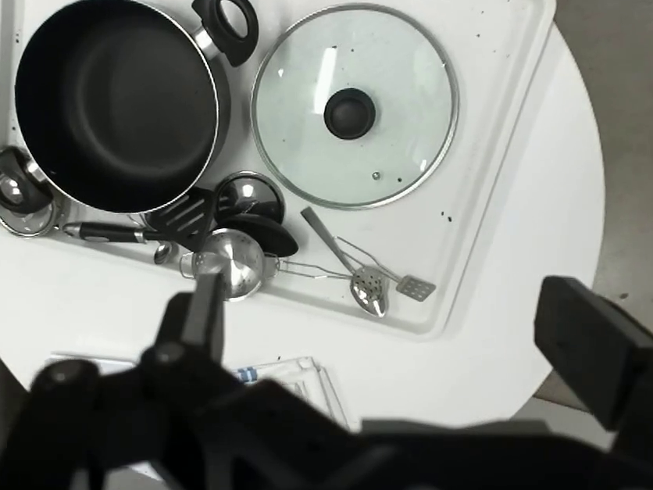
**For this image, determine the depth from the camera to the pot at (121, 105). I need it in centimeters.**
around 75.7 cm

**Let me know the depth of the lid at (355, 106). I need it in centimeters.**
around 64.0 cm

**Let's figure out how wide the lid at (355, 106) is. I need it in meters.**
around 0.249 m

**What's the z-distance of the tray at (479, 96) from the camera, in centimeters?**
around 66.6 cm

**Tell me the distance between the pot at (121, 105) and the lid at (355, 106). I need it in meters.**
around 0.316 m

